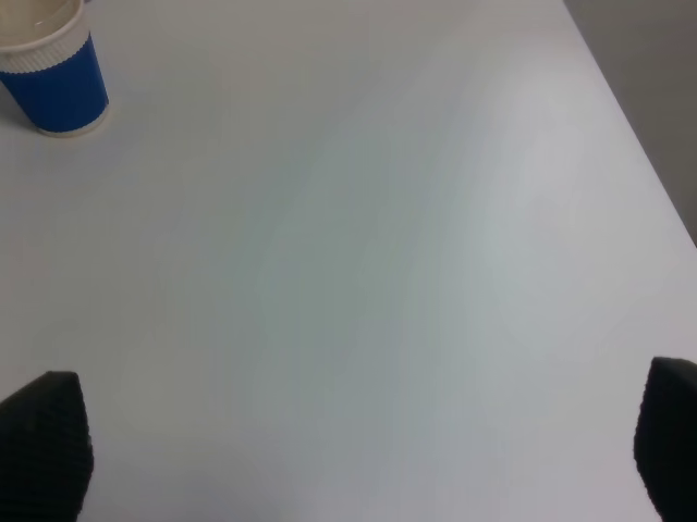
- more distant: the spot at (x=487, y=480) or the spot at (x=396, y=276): the spot at (x=396, y=276)
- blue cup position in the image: (x=48, y=71)
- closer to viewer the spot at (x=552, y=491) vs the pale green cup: not visible
